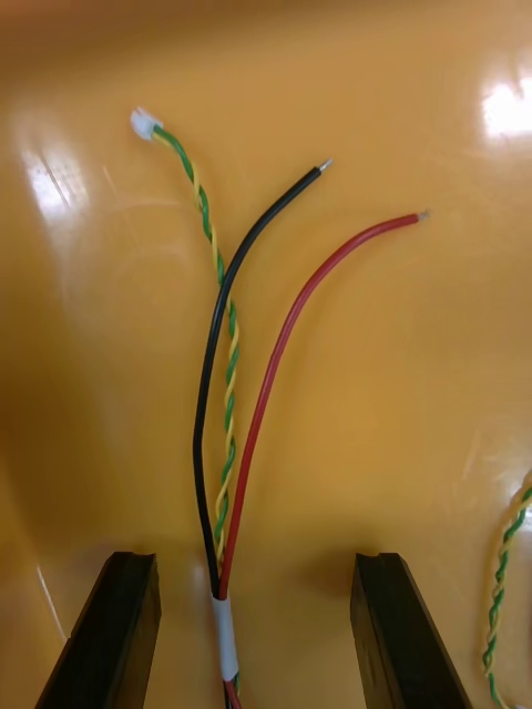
distance camera the point at x=304, y=205
1: 0.041 meters
2: 0.020 meters
3: 0.085 meters
3: 0.085 meters
Seen from the camera, which is farther off, the point at x=358, y=510 or the point at x=488, y=72?
1: the point at x=358, y=510
2: the point at x=488, y=72
1: the point at x=358, y=510
Where along the depth axis is the point at x=146, y=553, counting from the camera?
1: 0.058 meters
2: 0.192 meters
3: 0.106 meters
3: 0.106 meters
Quick one: depth of the point at x=17, y=491?
1: 0.058 meters
2: 0.103 meters
2: 0.103 meters
Give the 3D distance separating the point at x=358, y=510 and the point at x=17, y=491.
1: 0.290 meters
2: 0.551 meters
3: 0.153 meters
4: 0.080 meters
4: 0.080 meters
In this picture, how far from the camera is the point at x=200, y=688?
1: 0.073 meters
2: 0.046 meters
3: 0.115 meters
3: 0.115 meters
